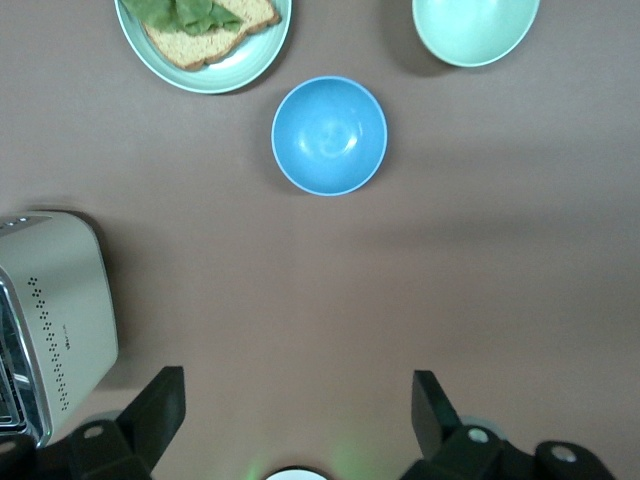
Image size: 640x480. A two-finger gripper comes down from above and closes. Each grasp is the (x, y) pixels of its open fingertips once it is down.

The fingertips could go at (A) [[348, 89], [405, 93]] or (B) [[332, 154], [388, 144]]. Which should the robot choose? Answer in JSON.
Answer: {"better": "B", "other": "finger_hits_object"}

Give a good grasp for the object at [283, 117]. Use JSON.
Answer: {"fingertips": [[326, 129], [389, 147]]}

